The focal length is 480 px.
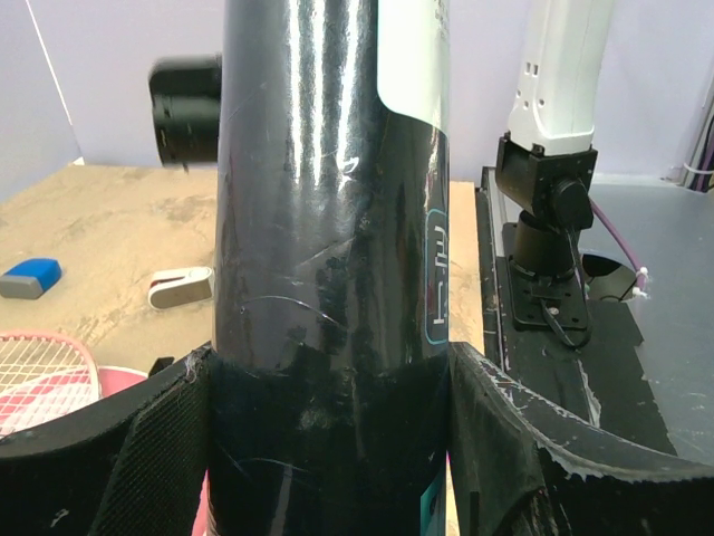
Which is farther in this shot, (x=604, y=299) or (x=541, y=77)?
(x=604, y=299)

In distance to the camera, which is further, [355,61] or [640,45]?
[640,45]

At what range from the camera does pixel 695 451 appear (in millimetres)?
323

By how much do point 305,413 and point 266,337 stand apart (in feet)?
0.06

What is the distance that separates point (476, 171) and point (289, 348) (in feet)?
2.37

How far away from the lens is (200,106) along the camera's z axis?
11.86 inches

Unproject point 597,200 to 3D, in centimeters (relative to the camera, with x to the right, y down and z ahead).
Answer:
(33.3, -9.3, 65.3)

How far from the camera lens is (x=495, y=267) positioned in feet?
1.77

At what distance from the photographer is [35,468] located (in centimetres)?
6.2

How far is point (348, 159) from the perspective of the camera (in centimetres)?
10.6

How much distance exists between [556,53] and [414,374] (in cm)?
35.5

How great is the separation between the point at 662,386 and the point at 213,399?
38.4 centimetres

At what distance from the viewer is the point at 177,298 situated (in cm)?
48.8

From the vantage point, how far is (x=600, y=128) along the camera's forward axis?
27.31 inches

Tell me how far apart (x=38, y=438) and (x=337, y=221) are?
0.07 meters

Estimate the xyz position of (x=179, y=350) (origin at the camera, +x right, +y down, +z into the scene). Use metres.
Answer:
(-0.162, 0.075, 0.439)

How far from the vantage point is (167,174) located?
2.612 ft

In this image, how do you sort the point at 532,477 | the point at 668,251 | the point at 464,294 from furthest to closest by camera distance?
the point at 668,251
the point at 464,294
the point at 532,477

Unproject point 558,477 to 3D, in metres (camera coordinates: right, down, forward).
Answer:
(0.030, 0.031, 0.070)

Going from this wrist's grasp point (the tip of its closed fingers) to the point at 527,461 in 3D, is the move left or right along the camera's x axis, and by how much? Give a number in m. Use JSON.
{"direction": "right", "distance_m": 0.034}

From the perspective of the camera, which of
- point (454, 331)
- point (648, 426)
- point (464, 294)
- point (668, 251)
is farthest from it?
point (668, 251)

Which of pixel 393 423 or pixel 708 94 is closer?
pixel 393 423

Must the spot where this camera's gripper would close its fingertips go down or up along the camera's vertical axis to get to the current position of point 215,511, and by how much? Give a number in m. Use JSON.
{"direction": "down", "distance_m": 0.033}

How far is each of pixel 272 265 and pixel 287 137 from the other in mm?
28

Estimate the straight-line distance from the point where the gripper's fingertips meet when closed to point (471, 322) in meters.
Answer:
0.34

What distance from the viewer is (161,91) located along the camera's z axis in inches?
12.01

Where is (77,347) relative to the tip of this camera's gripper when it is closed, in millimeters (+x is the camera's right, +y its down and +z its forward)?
(-222, 38, 242)
